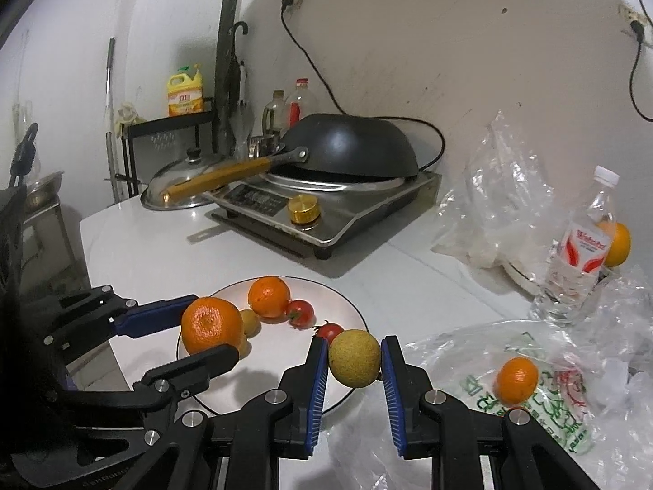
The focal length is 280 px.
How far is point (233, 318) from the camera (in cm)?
14.6
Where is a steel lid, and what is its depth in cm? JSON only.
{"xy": [166, 177], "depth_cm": 56.5}
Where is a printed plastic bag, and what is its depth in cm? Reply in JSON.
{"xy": [570, 418], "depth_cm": 18.9}
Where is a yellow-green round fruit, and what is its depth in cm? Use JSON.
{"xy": [353, 357], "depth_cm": 11.1}
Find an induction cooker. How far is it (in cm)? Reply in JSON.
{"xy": [322, 210], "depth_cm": 36.0}
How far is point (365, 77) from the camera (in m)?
0.619
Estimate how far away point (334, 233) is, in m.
0.328
